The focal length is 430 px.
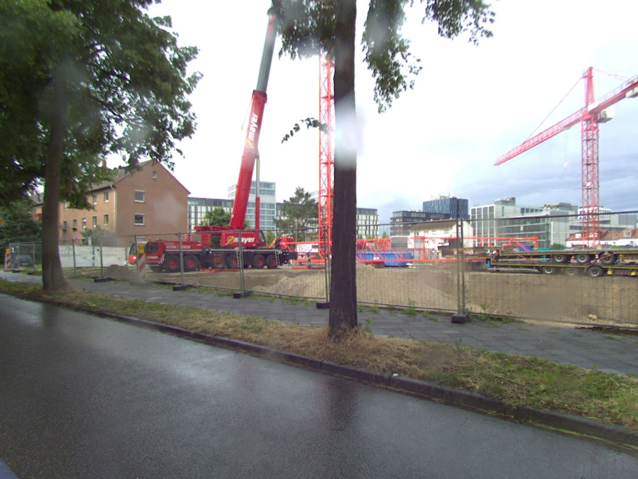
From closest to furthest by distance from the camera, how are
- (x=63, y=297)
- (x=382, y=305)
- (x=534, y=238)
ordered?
(x=382, y=305)
(x=63, y=297)
(x=534, y=238)

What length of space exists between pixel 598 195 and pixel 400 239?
87.1 meters

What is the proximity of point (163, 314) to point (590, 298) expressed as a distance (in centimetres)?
2677

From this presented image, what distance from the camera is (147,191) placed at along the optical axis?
52.2 meters

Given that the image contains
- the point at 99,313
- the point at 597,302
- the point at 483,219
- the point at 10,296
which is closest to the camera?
the point at 483,219

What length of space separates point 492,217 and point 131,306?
29.9 feet

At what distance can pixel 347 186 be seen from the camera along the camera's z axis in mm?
6023

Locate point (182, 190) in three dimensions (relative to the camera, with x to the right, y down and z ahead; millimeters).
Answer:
(-17933, -6268, 55900)

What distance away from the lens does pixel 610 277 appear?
27756 mm

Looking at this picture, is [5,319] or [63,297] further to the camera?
[63,297]

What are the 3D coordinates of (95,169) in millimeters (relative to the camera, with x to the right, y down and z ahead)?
(-14153, -4322, 26943)

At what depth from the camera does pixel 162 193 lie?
53.7 m

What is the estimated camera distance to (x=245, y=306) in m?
10.8

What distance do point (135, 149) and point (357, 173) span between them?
42.6ft

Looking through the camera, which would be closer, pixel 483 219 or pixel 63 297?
pixel 483 219

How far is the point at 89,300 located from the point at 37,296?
2630 mm

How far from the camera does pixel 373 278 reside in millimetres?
25842

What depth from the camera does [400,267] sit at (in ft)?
30.3

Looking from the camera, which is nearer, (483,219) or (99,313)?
(483,219)

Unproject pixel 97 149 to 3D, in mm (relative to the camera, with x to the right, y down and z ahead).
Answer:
(-9325, -3686, 17927)

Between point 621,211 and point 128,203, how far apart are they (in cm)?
5173

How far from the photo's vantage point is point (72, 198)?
25185 mm

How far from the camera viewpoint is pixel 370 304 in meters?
23.7
